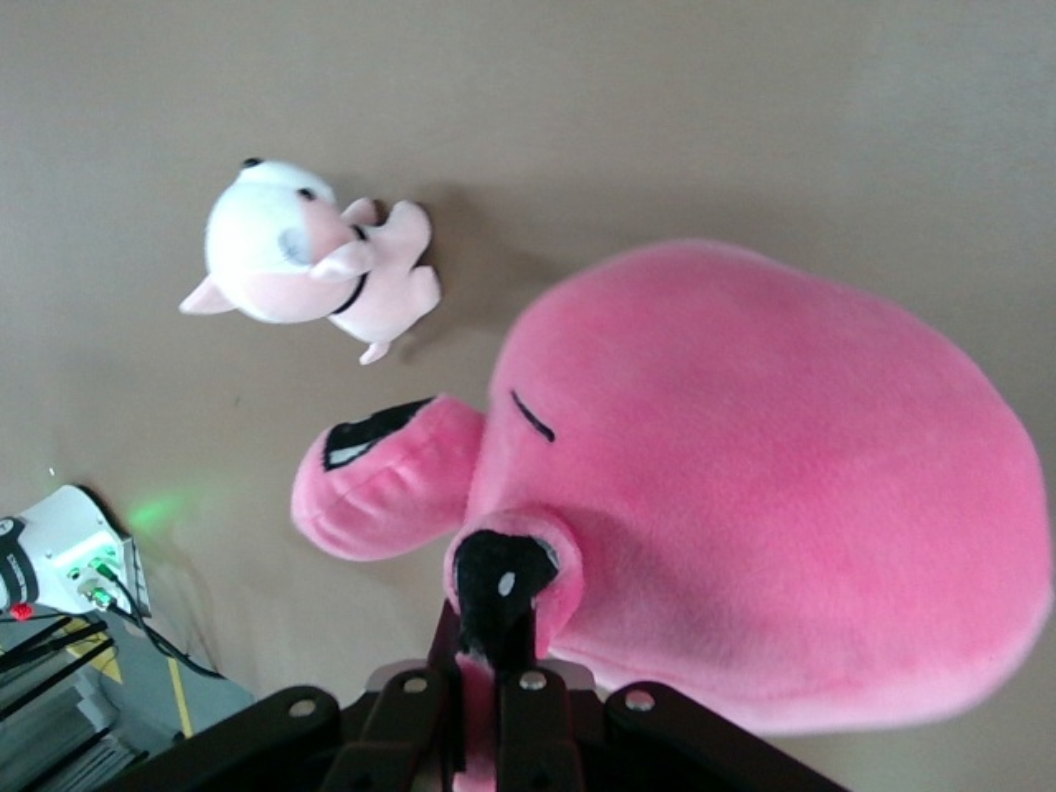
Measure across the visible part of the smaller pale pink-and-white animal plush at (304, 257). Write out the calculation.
Real span ≈ 18.7 cm
Edges: (207, 229), (439, 296)
Span in pixels = sqrt((439 - 207)^2 + (296 - 229)^2) = 241 px
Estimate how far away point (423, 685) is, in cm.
11.7
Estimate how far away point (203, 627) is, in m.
0.981
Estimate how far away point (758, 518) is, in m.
0.179
